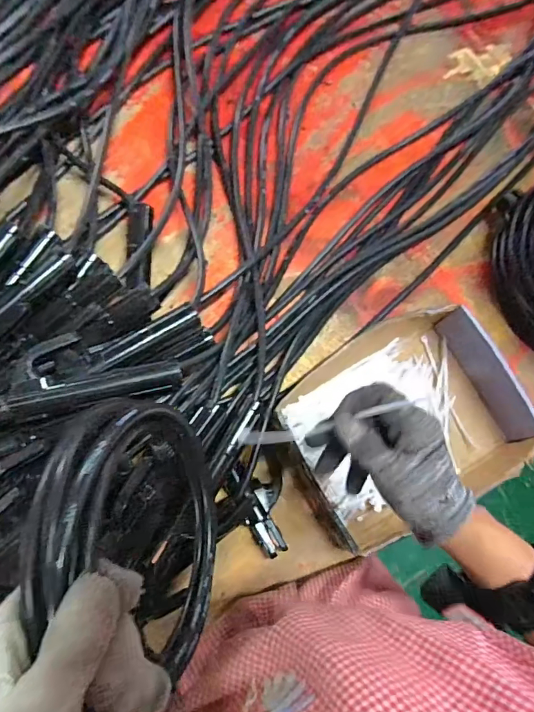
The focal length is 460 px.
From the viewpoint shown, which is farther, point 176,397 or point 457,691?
point 176,397

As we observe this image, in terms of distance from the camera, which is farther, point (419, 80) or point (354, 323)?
point (419, 80)

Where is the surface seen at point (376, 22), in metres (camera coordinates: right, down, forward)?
(0.136, -0.406, 0.674)

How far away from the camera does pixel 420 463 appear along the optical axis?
30.2 centimetres

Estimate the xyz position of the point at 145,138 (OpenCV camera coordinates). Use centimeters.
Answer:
(-15.1, -25.5, 62.1)

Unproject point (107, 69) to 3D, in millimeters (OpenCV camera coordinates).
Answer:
(-181, -311, 585)

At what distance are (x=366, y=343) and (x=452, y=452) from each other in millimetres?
163

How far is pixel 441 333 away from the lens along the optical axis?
1.843ft

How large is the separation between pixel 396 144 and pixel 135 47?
0.333 meters

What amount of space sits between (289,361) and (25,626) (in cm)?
36.7

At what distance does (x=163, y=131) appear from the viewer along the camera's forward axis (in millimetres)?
625

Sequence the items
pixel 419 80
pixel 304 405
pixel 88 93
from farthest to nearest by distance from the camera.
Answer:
pixel 419 80
pixel 88 93
pixel 304 405

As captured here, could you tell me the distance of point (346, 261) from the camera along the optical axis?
58.4 centimetres

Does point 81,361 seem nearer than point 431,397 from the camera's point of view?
Yes

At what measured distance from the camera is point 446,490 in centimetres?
29.9

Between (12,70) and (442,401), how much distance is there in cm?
61.5

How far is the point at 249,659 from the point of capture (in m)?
0.263

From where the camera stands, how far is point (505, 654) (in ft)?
0.743

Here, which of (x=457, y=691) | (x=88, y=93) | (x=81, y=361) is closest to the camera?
(x=457, y=691)

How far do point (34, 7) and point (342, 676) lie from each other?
751 millimetres

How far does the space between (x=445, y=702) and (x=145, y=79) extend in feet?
2.291

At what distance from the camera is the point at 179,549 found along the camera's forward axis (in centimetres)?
42.3

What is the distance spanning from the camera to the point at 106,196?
1.928ft
